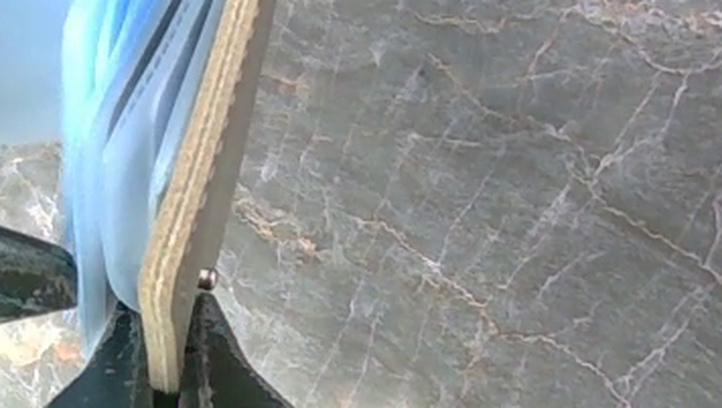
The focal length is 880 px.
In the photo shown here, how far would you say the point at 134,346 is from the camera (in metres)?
0.11

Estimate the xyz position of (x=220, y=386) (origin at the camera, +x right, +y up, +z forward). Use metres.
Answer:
(-0.016, -0.021, 0.099)

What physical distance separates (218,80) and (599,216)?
0.367 feet

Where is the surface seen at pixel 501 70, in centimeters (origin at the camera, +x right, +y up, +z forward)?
(3.1, 3.1, 21.3)

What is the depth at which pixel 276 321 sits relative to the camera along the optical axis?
22.8 centimetres

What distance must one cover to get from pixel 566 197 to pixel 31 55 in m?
0.12

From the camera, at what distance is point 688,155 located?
19.1 centimetres

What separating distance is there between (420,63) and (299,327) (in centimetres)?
7.2

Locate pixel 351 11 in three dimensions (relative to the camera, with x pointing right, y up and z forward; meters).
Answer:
(-0.003, 0.051, 0.235)

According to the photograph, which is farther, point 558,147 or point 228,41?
point 558,147

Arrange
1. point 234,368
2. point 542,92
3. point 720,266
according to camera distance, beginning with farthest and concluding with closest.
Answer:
point 542,92 > point 720,266 > point 234,368

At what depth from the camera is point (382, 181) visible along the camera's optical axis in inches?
8.72

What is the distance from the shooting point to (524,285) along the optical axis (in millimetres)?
201

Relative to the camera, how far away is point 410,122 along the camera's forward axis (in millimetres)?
221

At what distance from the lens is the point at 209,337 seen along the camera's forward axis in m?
0.12

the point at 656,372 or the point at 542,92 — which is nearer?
the point at 656,372

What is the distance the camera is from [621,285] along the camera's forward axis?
19.2cm

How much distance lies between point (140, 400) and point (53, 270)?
0.144 feet

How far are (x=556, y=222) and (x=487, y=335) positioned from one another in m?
0.03

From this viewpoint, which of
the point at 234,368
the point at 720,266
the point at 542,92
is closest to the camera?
the point at 234,368

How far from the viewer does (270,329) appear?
22.9cm
